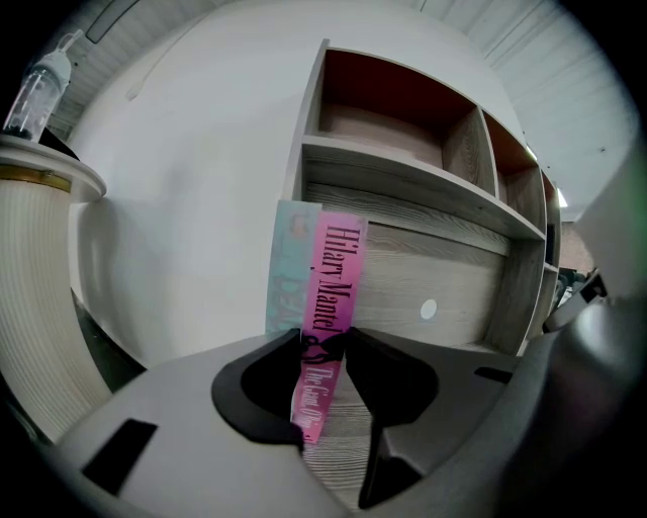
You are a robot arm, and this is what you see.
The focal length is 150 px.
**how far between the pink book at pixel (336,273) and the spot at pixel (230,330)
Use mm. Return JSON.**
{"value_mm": 331}

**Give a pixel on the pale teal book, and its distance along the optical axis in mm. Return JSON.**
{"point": [292, 265], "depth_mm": 115}

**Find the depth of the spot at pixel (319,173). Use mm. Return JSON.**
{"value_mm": 218}

